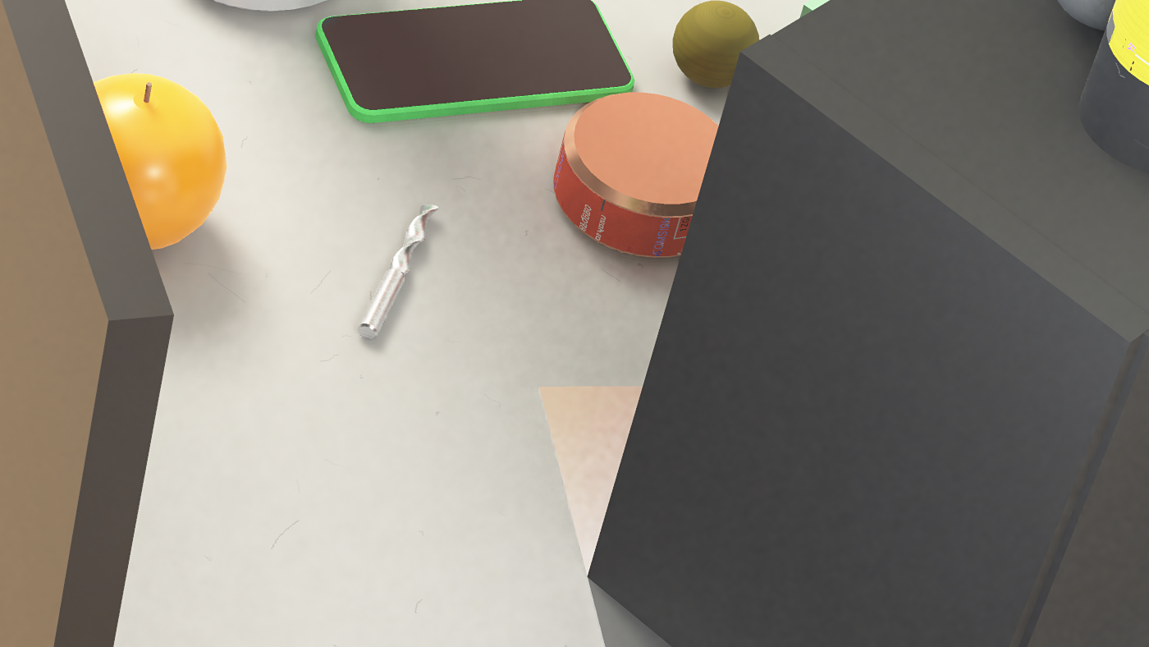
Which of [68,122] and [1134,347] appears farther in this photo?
[1134,347]

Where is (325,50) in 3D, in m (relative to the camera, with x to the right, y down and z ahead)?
(-0.120, -0.132, 2.108)

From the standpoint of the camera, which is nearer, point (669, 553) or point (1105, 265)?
point (1105, 265)

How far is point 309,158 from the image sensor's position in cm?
206.1

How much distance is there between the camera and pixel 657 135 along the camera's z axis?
206.6 centimetres

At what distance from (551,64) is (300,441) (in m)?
0.290

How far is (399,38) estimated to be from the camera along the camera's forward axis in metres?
2.122

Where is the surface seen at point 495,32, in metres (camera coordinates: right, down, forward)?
(-0.039, -0.142, 2.138)

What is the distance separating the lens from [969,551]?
1.726m

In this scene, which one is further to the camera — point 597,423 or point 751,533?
point 597,423

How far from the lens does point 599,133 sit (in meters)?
2.059

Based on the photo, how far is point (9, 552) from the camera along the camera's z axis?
4.705 feet

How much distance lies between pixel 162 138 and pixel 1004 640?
46.1 centimetres

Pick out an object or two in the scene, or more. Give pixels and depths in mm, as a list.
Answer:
- ball [712, 42]: 2122 mm

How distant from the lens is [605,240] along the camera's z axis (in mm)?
2049

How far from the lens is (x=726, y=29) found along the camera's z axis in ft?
6.967

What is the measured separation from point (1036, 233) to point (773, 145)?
0.379 feet

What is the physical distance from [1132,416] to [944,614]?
5.42 inches
